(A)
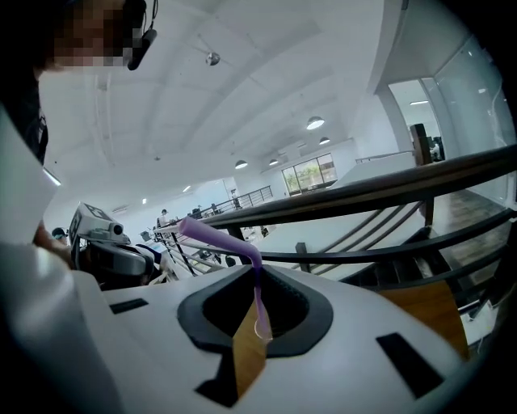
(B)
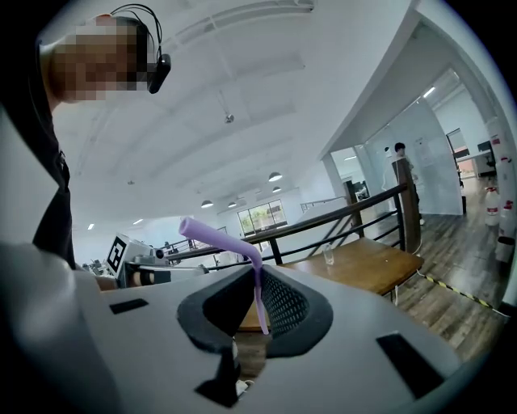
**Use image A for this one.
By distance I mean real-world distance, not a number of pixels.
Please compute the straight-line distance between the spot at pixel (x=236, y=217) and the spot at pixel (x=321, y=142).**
6.47 m

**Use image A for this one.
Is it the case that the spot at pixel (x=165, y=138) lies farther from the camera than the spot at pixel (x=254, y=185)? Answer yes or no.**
no

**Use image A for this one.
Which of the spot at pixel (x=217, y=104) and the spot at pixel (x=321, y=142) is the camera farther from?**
the spot at pixel (x=321, y=142)

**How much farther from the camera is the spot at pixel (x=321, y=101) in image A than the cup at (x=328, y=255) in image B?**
2.56 m

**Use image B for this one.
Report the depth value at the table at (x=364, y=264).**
0.55 m

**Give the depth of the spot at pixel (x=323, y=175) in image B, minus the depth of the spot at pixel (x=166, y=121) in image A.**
1.13 m

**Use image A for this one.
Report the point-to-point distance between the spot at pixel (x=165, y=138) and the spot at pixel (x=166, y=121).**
0.84 m

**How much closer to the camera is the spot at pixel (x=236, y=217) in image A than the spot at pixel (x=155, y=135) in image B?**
1.70 m

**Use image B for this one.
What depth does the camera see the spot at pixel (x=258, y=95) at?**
2.21 m

